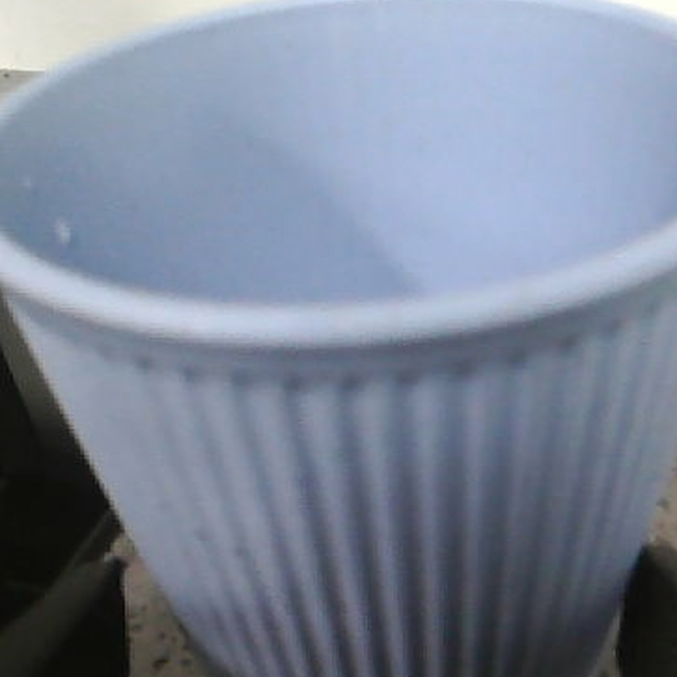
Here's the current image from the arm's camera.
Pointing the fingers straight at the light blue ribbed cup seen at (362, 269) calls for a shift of 0.3 cm left and 3.7 cm up.
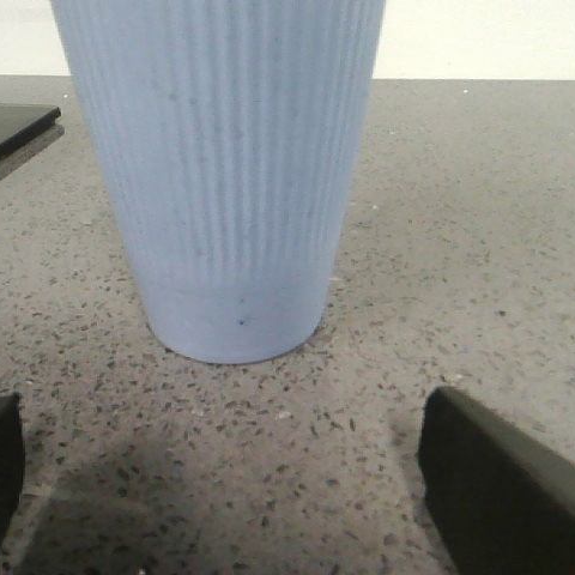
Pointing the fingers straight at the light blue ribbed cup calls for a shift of 0.1 cm left and 6.2 cm up.
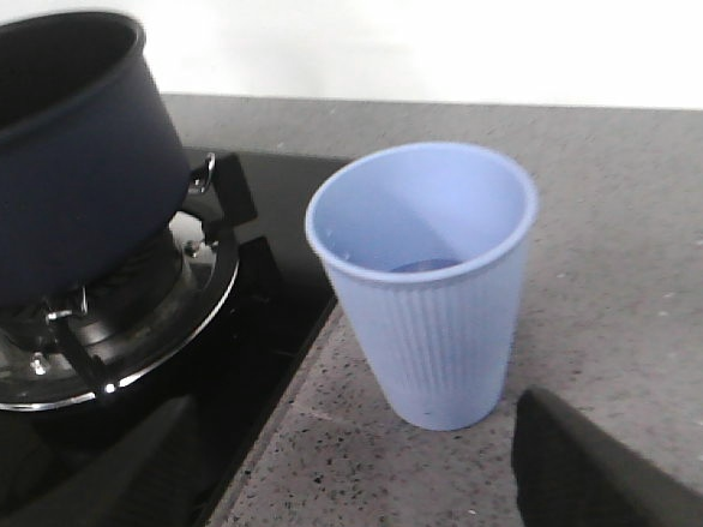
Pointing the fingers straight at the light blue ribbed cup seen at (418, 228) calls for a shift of 2.7 cm right and 0.0 cm up.
